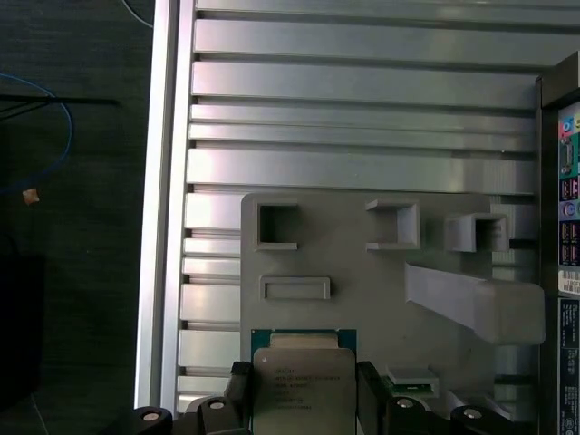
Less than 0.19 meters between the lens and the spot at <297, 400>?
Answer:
Yep
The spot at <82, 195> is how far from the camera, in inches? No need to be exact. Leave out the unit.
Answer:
45
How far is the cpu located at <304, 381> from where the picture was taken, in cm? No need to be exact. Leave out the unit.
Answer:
14
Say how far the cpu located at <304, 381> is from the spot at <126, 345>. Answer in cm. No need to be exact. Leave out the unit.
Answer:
117
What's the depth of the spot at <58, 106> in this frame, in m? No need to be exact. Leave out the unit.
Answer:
1.16
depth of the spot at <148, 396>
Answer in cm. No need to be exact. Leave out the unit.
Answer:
31
